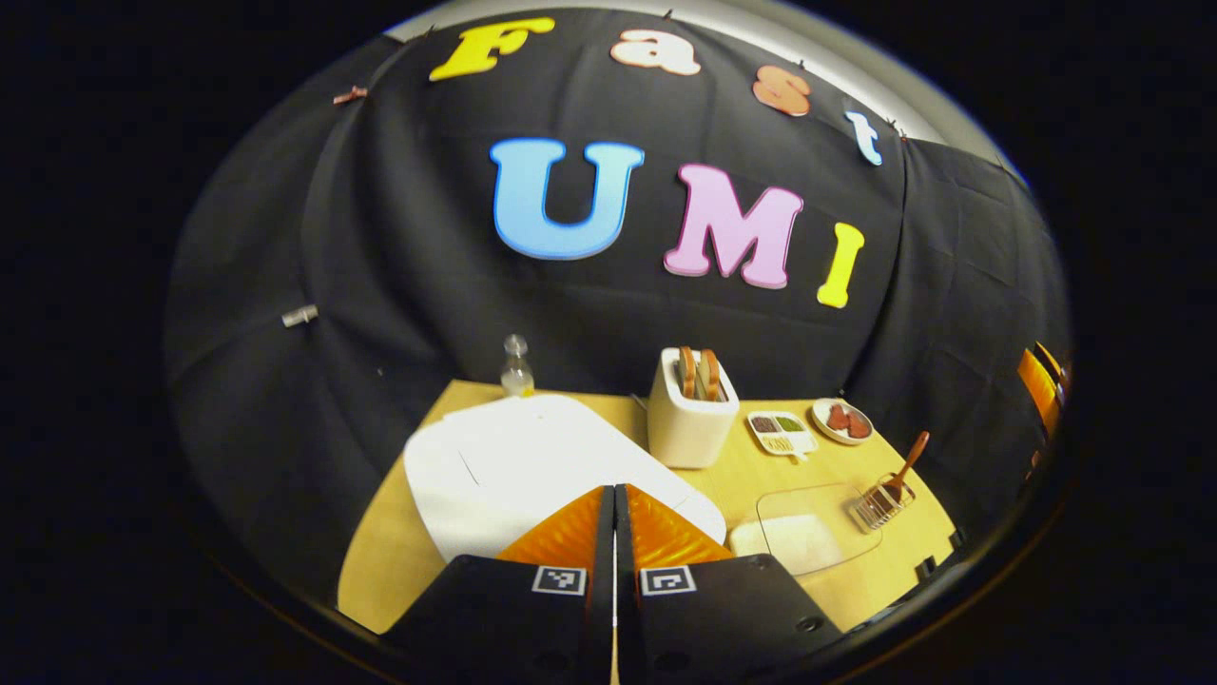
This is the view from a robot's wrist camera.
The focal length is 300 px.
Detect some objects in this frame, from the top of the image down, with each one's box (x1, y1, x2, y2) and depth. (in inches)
blue letter U: [490, 138, 645, 260]; 22.2 in
pink letter M: [664, 164, 803, 289]; 23.3 in
glass bottle: [500, 334, 534, 397]; 20.3 in
bread slice: [677, 346, 696, 399]; 19.1 in
white toaster: [647, 347, 740, 468]; 18.4 in
bread slice: [697, 349, 722, 401]; 19.0 in

